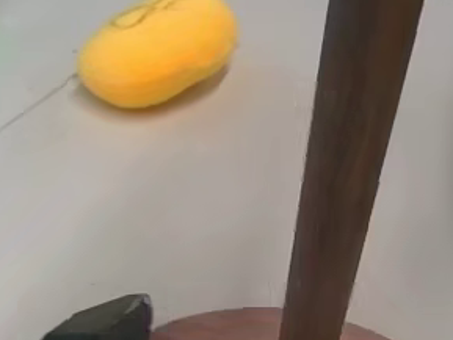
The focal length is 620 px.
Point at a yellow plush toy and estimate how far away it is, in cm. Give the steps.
Pixel: (171, 41)
Opposite edges: (135, 7), (181, 90)
Span in pixels = sqrt((181 - 135)**2 + (90 - 7)**2) = 95 px
Physical span ~ 5.1 cm
Distance from the camera = focal length * physical span / span in pixels = 620 * 5.1 / 95 = 33.3 cm
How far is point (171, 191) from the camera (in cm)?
29.3
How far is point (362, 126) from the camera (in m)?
0.08
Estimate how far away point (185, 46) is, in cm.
33.3
